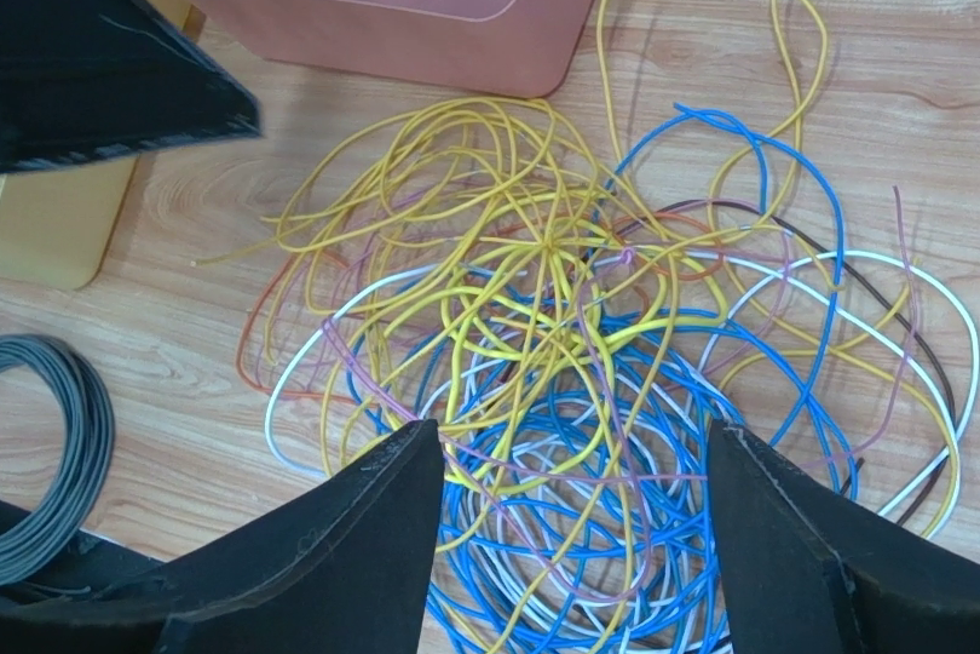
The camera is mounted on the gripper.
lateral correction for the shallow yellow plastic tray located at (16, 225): Left: 0.251 metres.
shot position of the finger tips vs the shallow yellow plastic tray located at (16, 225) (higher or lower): Lower.
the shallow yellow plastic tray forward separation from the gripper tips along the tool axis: 0.183 metres.
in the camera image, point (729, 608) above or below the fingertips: Below.
